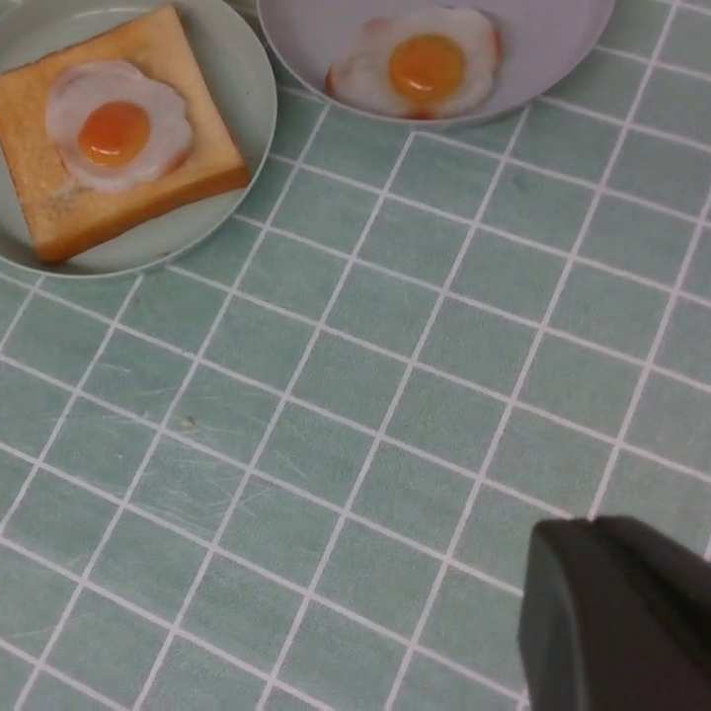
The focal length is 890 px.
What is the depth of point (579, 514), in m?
0.394
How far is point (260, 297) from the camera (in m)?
0.452
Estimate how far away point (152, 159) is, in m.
0.456
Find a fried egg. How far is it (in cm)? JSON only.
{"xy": [417, 65], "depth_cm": 47.2}
